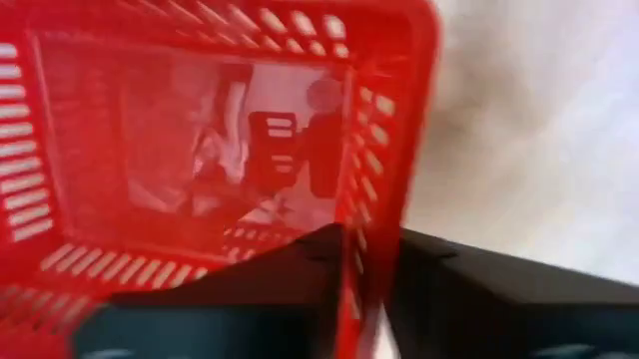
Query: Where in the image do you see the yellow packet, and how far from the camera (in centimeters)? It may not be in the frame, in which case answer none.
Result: none
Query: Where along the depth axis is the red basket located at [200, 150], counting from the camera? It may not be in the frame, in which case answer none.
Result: 15.4 cm
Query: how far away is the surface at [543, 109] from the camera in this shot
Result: 12.2 cm
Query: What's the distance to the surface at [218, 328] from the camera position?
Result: 3.4 cm
